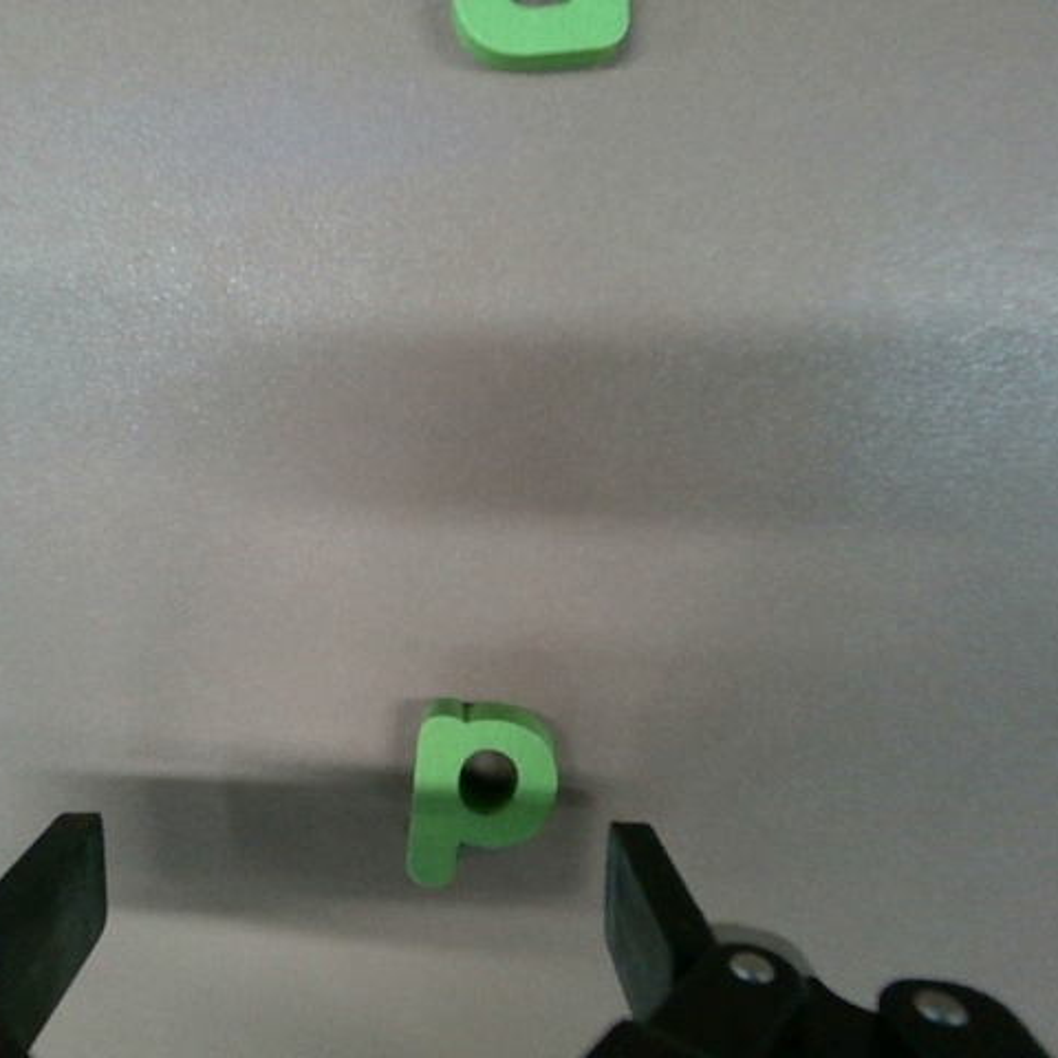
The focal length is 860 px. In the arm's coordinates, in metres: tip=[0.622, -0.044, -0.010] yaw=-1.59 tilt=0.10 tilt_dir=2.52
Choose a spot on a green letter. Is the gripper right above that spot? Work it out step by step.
Green letter: at (455, 816)
Where the gripper would land: (356, 861)
Error right in the picture ≈ 0.019 m
Error up in the picture ≈ 0.018 m
Picture right, in the arm's axes = (cos(yaw), sin(yaw)) = (cos(-1.59), sin(-1.59)) = (-0.019, -1.000)
Picture up, in the arm's axes = (-sin(yaw), cos(yaw)) = (1.000, -0.019)
Move = error right × picture right + error up × picture up = 0.019 × (-0.019, -1.000) + 0.018 × (1.000, -0.019) = (0.018, -0.019) m
New position = tip + move = (0.622, -0.044) + (0.018, -0.019) = (0.640, -0.063) m
Distance to move = √(0.018² + (-0.019)²) = 0.026 m
Lined up (within 0.02 m)? 0.026 ≥ 0.02, so no
